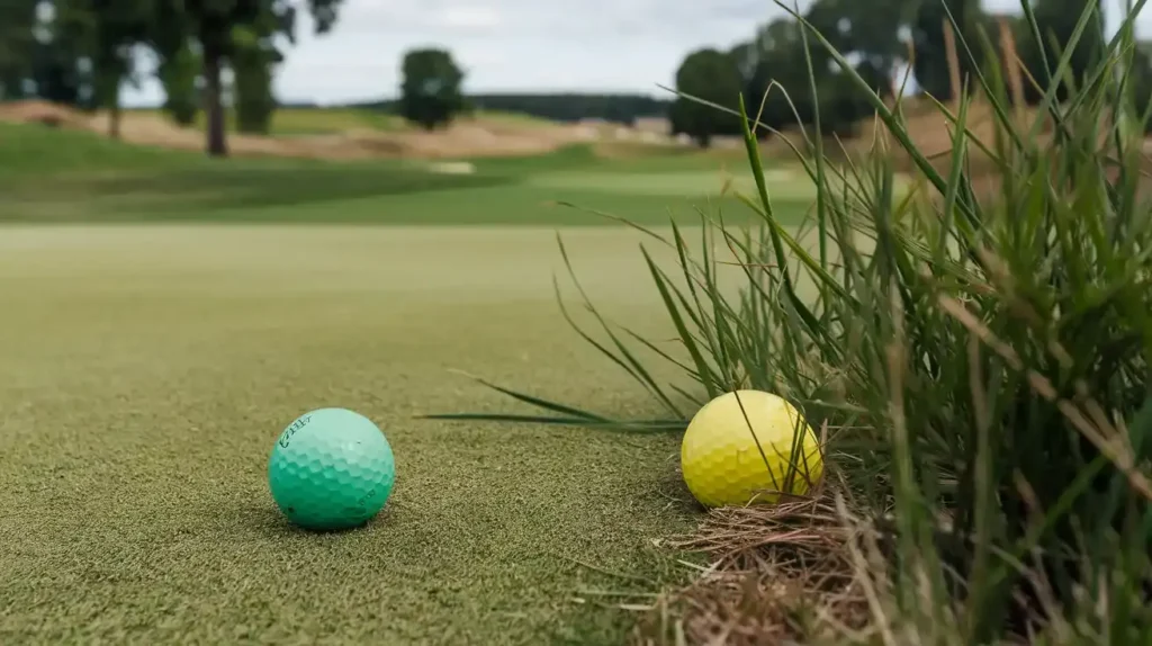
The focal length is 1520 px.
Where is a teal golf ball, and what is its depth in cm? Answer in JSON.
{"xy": [331, 469], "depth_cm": 49.0}
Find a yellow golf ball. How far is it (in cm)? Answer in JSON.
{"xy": [748, 450], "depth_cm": 49.0}
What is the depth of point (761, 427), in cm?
49.2
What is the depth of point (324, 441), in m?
0.49
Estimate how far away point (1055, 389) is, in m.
0.46
